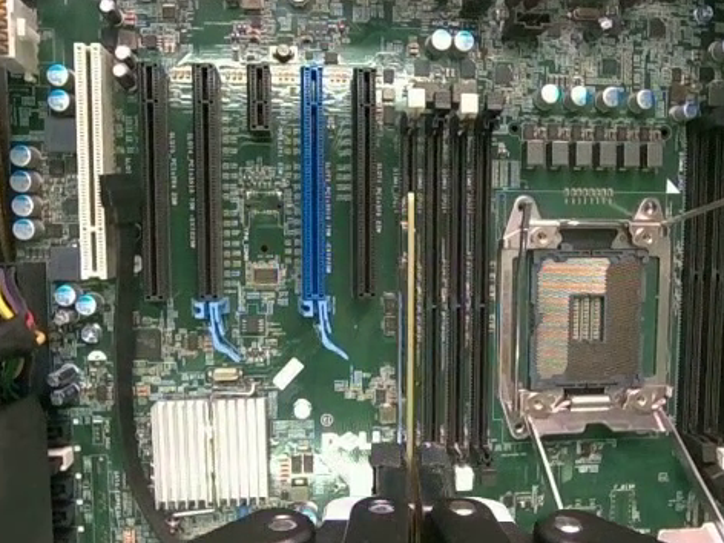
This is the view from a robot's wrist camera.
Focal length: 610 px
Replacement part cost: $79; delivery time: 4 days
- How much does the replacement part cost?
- The replacement part costs $79.
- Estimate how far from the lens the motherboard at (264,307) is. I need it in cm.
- approx. 24.4 centimeters
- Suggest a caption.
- Robot gripper working above computer hardware
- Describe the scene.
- A green Dell motherboard is seen from above, with an empty CPU socket on the right, a silver finned heatsink at the lower left and several expansion slots, one of them blue. Black gripper fingers at the bottom hold a thin board edge-on near the memory slots.
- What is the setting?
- Over a green computer circuit board
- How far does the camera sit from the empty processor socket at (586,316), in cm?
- approx. 25.5 centimeters
